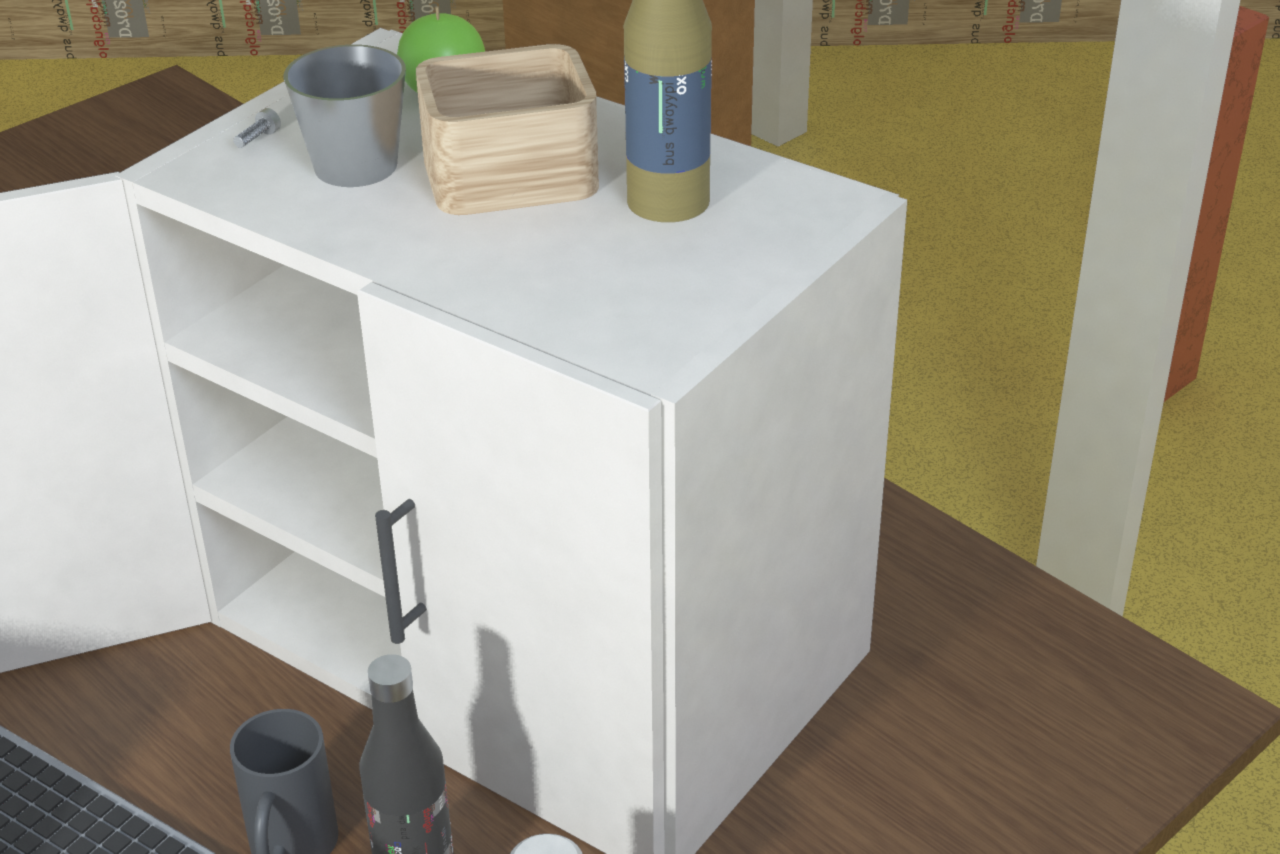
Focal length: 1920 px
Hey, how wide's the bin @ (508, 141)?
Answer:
~0.12 metres
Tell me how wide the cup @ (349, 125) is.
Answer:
~0.07 metres
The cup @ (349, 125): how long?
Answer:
~0.11 metres
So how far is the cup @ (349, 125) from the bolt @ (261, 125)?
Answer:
~0.12 metres
